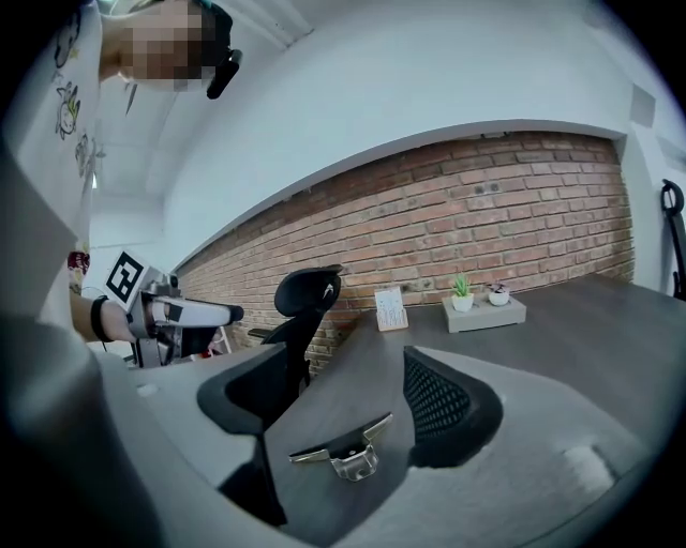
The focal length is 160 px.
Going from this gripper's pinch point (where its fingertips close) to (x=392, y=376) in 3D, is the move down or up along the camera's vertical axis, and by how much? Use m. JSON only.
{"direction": "down", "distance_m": 0.182}

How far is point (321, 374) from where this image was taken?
367 mm

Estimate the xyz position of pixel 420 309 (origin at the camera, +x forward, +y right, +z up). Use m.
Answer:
(0.628, 0.319, -0.167)

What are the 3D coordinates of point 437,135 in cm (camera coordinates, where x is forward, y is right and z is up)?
(45.1, 34.8, 49.7)

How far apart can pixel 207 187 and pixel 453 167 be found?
173.2cm

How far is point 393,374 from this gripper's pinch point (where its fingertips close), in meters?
0.303

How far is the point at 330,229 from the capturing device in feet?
2.612

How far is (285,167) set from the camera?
0.695 m

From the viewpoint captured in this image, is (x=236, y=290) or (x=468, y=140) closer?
(x=468, y=140)

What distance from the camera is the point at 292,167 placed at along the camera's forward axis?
0.679m

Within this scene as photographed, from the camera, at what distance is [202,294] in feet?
5.425

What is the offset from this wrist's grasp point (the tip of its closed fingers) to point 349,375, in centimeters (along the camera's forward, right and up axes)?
(23.9, 2.2, -19.7)

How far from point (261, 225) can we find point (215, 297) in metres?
1.087

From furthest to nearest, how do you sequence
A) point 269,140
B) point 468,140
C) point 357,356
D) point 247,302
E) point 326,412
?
point 247,302 > point 269,140 > point 468,140 > point 357,356 > point 326,412

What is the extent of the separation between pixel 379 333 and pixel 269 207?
37.26 inches

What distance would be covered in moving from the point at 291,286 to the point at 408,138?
654 millimetres

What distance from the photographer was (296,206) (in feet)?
2.825

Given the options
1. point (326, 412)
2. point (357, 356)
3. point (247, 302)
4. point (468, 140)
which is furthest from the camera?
point (247, 302)

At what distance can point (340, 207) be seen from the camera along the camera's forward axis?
0.757 meters

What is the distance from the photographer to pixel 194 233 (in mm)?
1285

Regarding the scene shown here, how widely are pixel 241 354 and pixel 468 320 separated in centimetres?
52.4

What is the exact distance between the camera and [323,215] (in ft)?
2.629

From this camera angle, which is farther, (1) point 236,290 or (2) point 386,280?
(1) point 236,290

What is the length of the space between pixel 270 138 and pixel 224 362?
1068mm

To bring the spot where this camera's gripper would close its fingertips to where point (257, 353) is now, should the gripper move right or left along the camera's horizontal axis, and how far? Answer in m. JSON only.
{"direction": "left", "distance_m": 0.035}

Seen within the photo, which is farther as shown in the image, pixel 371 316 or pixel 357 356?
pixel 371 316

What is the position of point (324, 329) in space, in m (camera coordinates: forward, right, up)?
(0.898, -0.111, -0.342)
